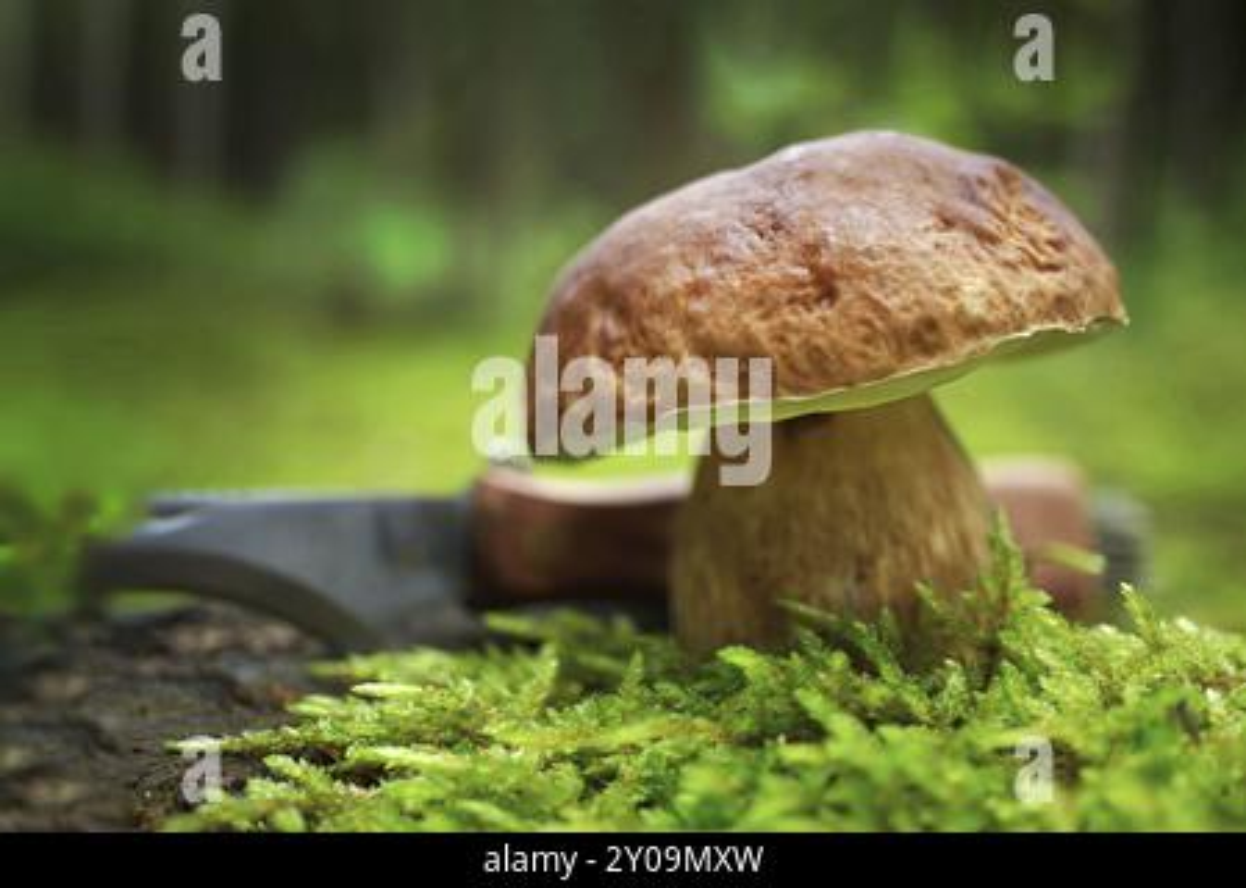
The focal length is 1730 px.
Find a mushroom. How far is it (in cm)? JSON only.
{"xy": [842, 362], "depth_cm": 22.4}
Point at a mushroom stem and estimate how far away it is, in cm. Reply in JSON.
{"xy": [828, 525], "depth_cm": 25.9}
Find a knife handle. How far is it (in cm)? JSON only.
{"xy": [645, 509], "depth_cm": 32.6}
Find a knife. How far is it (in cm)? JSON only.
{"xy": [511, 550], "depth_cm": 32.7}
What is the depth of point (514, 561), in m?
0.327
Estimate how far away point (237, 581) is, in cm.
29.6
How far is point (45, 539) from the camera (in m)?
0.286
